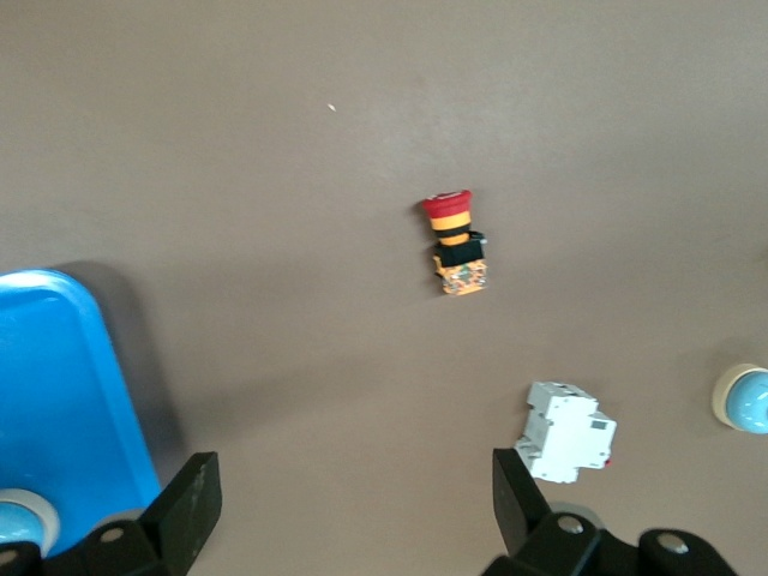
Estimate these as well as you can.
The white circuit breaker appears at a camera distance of 39 cm.
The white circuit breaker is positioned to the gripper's right.
